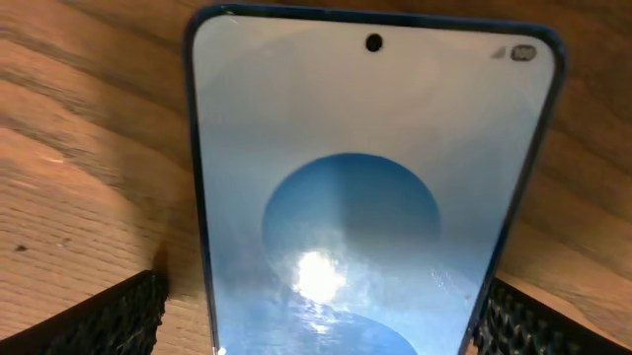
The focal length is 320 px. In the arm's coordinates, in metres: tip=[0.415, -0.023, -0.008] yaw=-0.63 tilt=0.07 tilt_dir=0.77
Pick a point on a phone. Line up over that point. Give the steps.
Phone: pixel (369, 113)
Where the gripper would land: (315, 291)
Gap right in the image ~ 0.010 m
Gap up in the image ~ 0.054 m
Image right, in the arm's axes = (cos(yaw), sin(yaw)) = (cos(-0.63), sin(-0.63)) = (0.808, -0.589)
Image up, in the arm's axes = (-sin(yaw), cos(yaw)) = (0.589, 0.808)
Move = gap right * image right + gap up * image up = 0.010 * (0.808, -0.589) + 0.054 * (0.589, 0.808) = (0.040, 0.038) m
Goal = tip + move = (0.415, -0.023) + (0.040, 0.038) = (0.455, 0.015) m
Distance to move = sqrt(0.040**2 + 0.038**2) = 0.055 m
Already lined up (within 0.02 m)? 0.055 >= 0.02, so no
